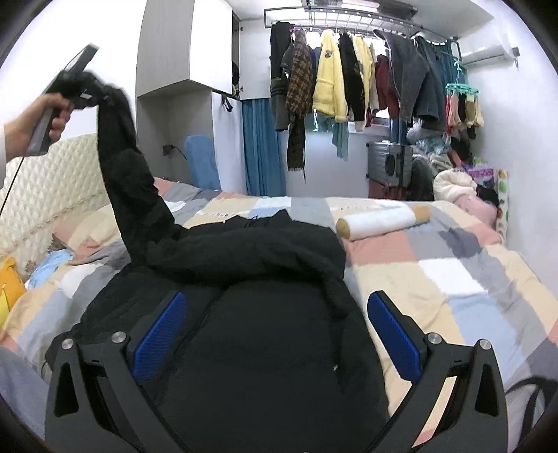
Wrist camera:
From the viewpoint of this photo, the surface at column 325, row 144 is 2.19 m away.
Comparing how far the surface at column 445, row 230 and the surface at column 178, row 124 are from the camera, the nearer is the surface at column 445, row 230.
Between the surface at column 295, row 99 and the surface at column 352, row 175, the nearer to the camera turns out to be the surface at column 295, row 99.
